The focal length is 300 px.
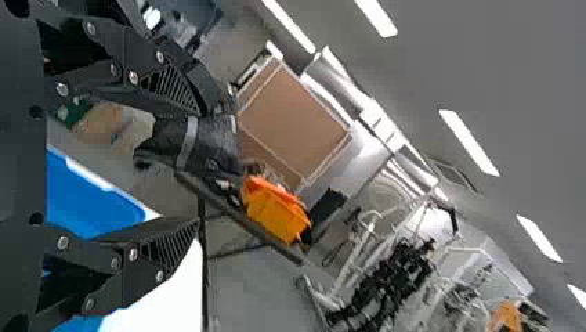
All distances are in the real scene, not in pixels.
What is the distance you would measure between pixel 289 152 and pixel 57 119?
2352 millimetres

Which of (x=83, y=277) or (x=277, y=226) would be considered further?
(x=277, y=226)

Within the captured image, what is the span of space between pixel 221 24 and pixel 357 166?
3794 mm

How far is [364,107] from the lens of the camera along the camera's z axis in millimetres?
5243

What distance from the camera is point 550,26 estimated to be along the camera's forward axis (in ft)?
6.468

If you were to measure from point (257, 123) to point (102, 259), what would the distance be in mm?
3454

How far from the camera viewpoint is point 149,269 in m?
0.151

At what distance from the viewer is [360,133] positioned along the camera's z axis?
5378 millimetres

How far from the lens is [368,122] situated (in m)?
5.264

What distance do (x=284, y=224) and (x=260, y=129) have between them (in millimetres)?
2153

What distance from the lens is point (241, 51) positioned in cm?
597.3

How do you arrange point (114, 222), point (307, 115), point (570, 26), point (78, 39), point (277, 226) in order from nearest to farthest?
1. point (78, 39)
2. point (114, 222)
3. point (277, 226)
4. point (570, 26)
5. point (307, 115)

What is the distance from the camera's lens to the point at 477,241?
242.70 inches

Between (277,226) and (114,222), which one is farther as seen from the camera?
(277,226)

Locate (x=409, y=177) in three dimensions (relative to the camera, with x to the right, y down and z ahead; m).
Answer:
(2.190, 0.256, 5.862)

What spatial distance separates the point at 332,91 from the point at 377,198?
215.3 centimetres

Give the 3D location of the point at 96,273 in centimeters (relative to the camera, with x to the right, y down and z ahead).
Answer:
(-8.2, 4.4, 12.1)

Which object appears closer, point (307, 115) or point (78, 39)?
point (78, 39)

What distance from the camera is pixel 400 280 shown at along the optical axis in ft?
9.707

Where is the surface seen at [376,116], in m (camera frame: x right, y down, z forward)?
(1.380, -0.837, 5.255)

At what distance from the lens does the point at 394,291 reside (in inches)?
116.96

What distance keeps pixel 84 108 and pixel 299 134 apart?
87.92 inches

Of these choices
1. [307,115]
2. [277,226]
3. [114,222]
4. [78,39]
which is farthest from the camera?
[307,115]
